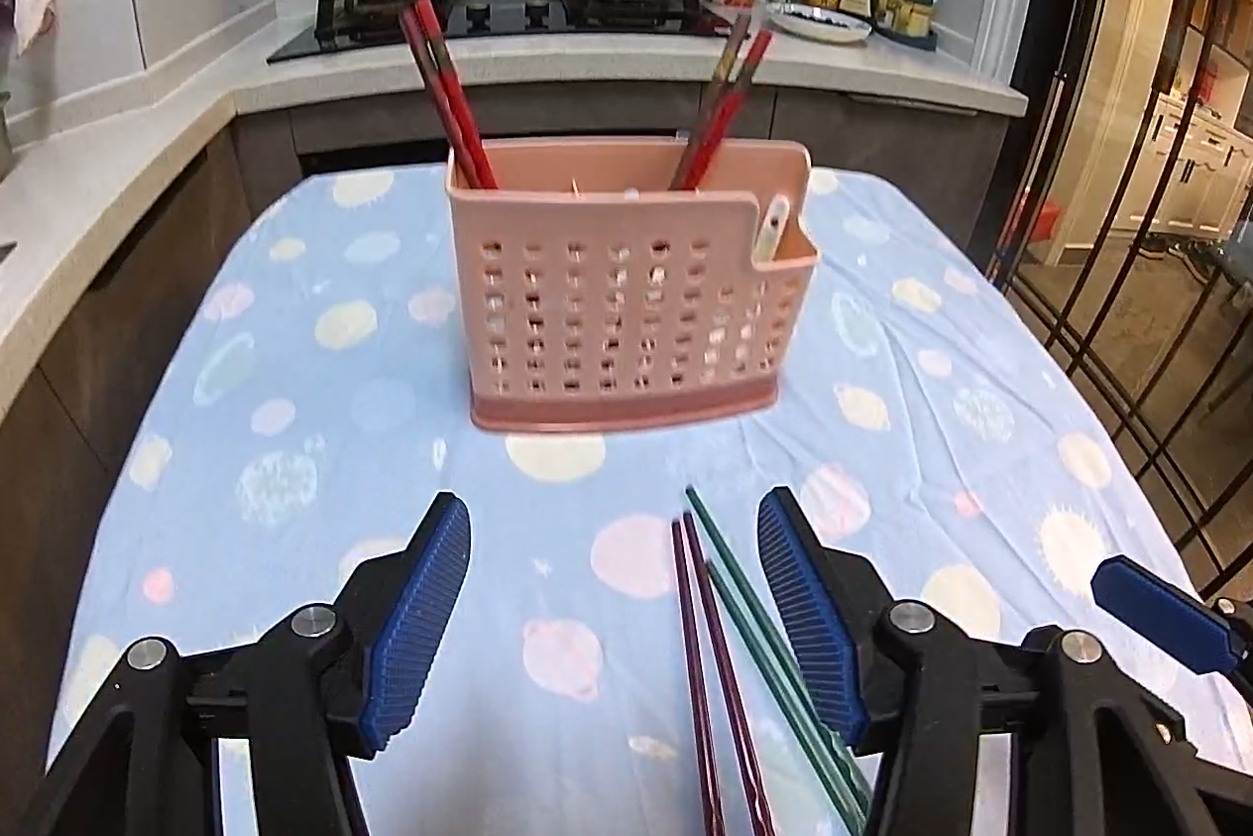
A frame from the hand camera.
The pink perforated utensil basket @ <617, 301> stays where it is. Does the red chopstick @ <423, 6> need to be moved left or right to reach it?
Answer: right
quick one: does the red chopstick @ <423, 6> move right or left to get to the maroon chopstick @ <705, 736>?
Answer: right
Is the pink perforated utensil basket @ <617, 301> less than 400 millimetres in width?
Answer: yes
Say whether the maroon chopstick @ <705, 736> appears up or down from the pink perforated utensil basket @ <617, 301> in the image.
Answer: down
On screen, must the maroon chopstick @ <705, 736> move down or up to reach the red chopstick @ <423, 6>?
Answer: up
